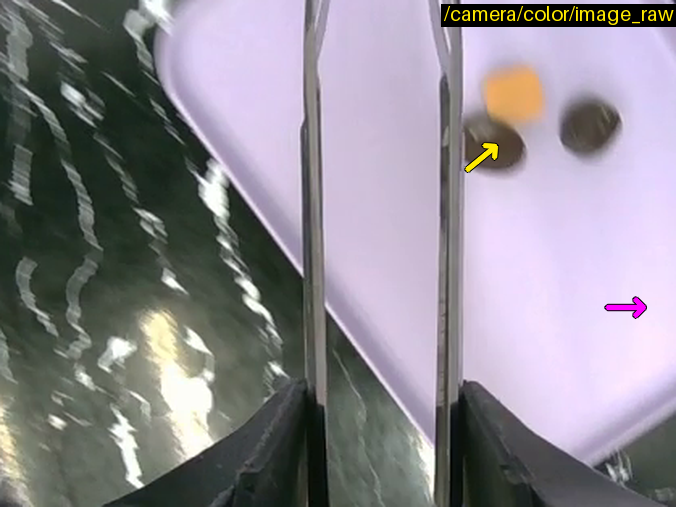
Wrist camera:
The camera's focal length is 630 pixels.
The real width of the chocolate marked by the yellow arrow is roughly 2.8 cm.
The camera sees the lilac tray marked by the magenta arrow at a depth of 33.2 cm.
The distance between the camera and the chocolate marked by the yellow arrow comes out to 30.5 cm.
